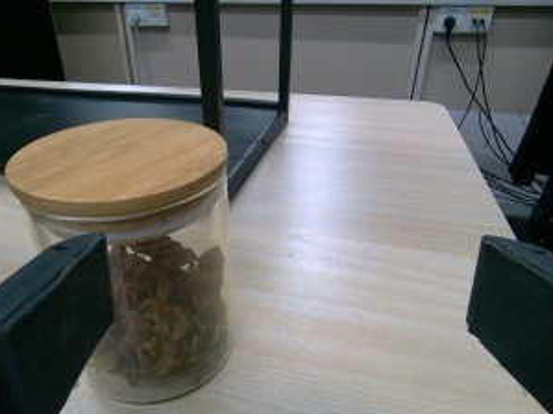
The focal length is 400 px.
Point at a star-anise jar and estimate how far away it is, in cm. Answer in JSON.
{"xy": [122, 180], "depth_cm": 11.0}
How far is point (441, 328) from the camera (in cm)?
17.8
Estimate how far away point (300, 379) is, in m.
0.16
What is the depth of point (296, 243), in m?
0.23
